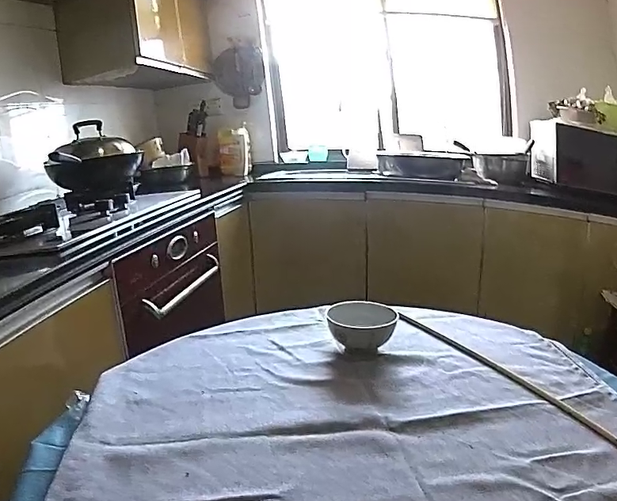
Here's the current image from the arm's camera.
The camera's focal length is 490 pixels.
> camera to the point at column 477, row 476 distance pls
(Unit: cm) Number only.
45.3
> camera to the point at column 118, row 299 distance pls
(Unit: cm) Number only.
86.4
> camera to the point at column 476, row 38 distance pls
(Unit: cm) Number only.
210.2
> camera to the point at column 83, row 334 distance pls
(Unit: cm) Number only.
74.7
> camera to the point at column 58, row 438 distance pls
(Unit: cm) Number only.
49.2
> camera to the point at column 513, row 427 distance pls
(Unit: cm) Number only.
54.2
